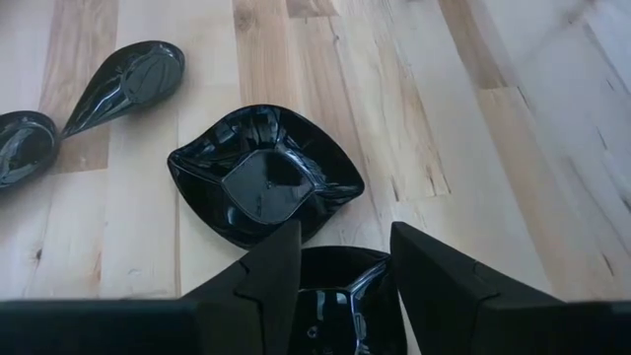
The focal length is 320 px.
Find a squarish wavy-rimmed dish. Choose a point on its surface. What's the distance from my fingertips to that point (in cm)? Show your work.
Where the fingertips would meet: at (347, 234), depth ≈ 10.9 cm
Squarish wavy-rimmed dish: at (264, 175), depth ≈ 18.4 cm
Ahead = object depth − fingertip depth = 18.4 − 10.9 = 7.5 cm
Right of the fingertips ≈ -4.0 cm
Down from the fingertips ≈ -2.1 cm
Total distance = √(ahead² + right² + down²) = √(7.5² + (-4.0)² + (-2.1)²) = 8.8 cm
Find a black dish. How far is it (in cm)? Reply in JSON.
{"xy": [330, 297], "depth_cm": 15.7}
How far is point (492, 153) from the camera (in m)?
0.227
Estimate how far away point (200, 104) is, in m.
0.224
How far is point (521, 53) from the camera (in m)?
0.264
